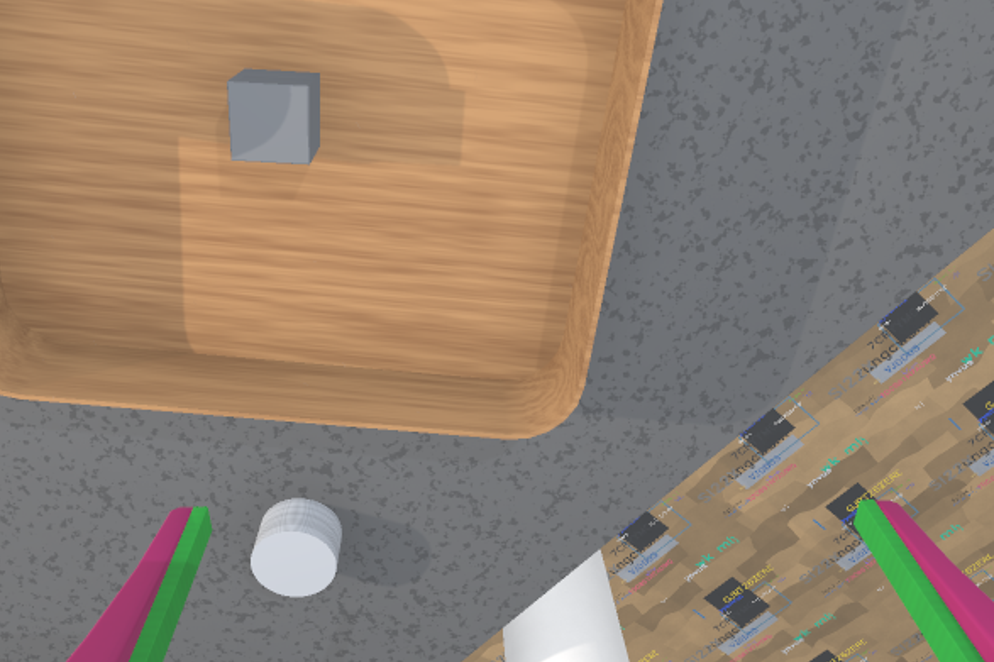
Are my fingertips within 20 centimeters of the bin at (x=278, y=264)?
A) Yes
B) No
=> B)
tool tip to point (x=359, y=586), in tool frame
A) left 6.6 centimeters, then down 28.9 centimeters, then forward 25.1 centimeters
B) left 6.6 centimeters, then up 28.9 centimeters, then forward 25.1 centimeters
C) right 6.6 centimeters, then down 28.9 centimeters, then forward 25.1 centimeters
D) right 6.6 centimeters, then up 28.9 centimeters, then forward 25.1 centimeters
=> A)
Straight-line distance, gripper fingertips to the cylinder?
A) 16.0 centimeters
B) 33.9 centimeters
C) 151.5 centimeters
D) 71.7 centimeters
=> B)
